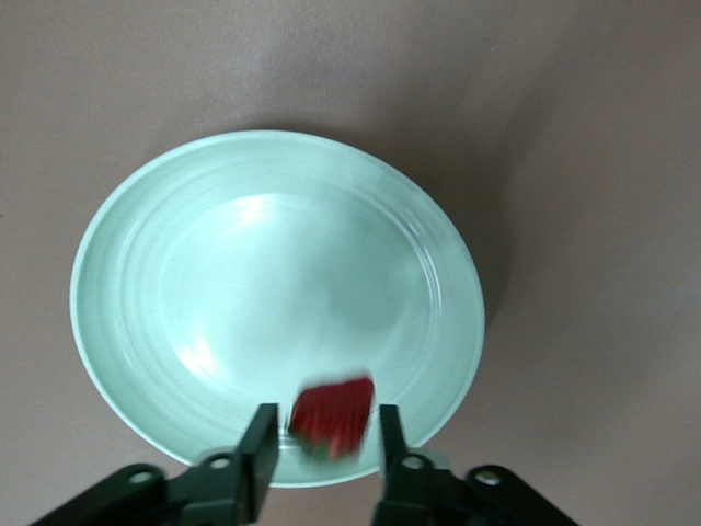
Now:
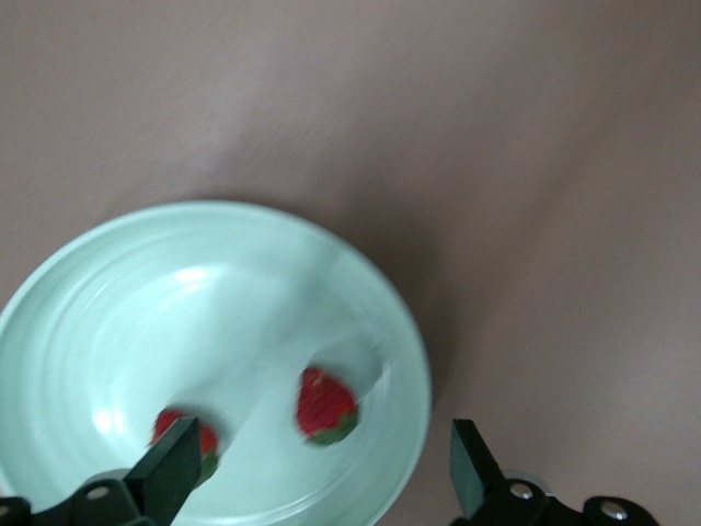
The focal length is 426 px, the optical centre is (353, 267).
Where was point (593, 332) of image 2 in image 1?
[672, 229]
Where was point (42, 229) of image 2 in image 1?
[94, 179]
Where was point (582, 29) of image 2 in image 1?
out of view
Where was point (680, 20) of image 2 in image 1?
out of view
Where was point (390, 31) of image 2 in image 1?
out of view
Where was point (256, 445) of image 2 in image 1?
[320, 364]
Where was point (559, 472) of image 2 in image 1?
[631, 378]
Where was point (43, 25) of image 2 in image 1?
out of view
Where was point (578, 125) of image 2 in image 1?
out of view
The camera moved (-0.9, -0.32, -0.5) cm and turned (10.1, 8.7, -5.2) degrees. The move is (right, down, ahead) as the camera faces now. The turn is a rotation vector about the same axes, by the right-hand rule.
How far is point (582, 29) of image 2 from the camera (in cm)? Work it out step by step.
Same point in image 1: out of view, so can't triangulate
Depth by eye ≈ 20.1 cm
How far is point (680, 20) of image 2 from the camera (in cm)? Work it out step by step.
Same point in image 1: out of view, so can't triangulate
Depth by eye ≈ 20.6 cm
